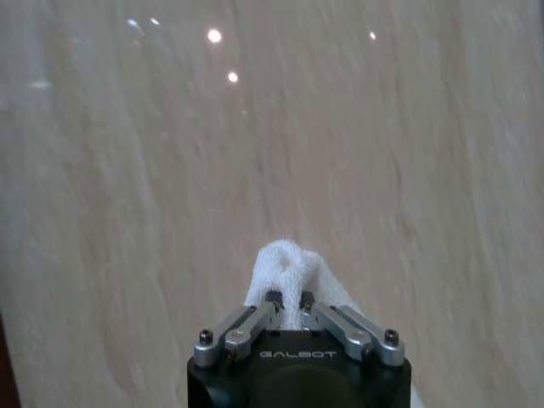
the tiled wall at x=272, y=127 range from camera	26.2 cm
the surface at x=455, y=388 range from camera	27.3 cm
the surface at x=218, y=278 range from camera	26.6 cm
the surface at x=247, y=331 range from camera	14.6 cm
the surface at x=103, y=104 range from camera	26.1 cm
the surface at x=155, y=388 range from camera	27.0 cm
